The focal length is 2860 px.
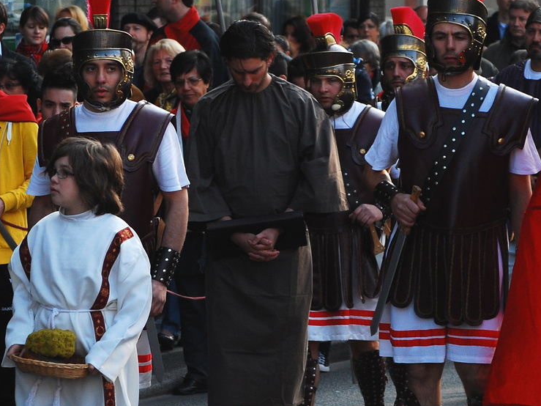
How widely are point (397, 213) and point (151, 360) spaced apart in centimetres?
127

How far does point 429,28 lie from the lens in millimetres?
12023

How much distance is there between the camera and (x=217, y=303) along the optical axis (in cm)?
1298

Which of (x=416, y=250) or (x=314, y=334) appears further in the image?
(x=314, y=334)

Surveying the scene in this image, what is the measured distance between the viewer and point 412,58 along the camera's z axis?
16367 mm

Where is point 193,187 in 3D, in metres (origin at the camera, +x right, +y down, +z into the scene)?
(-0.35, -0.07, 12.96)

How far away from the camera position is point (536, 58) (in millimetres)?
17914

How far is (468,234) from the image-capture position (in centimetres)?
1163

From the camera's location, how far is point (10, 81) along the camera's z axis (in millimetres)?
17267

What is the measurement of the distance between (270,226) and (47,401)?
2542 mm

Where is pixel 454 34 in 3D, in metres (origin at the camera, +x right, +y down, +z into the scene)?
(0.75, -0.69, 11.73)

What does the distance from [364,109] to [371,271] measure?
3.19 feet

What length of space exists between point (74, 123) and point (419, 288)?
184cm

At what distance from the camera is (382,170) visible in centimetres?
1219

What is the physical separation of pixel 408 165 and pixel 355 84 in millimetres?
3594

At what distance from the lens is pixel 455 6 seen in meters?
11.8

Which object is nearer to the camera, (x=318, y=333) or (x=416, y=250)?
(x=416, y=250)

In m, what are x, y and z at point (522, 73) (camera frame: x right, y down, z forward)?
(1.59, -0.81, 18.11)

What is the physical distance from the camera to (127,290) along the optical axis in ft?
34.4

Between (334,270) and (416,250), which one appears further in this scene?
(334,270)

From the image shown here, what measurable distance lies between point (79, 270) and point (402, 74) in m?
6.25
